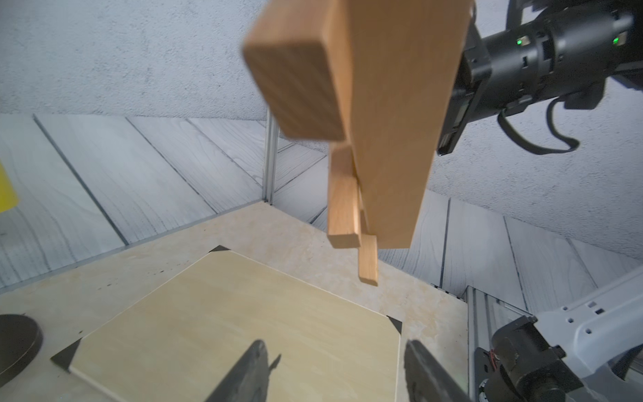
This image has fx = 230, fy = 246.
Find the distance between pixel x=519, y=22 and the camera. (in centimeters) 18.6cm
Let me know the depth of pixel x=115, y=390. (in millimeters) 279mm
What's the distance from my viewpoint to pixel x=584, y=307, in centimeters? 27.3cm
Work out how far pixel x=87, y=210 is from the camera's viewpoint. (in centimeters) 45.7cm
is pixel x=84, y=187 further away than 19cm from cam yes
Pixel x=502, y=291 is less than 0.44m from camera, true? no
